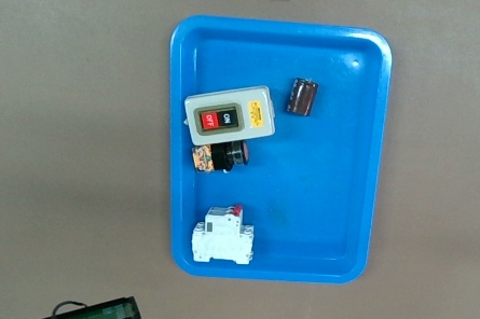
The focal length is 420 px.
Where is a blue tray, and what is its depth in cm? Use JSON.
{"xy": [366, 148], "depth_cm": 53.6}
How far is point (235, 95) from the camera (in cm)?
48.2
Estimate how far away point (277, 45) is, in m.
0.516
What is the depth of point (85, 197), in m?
0.568
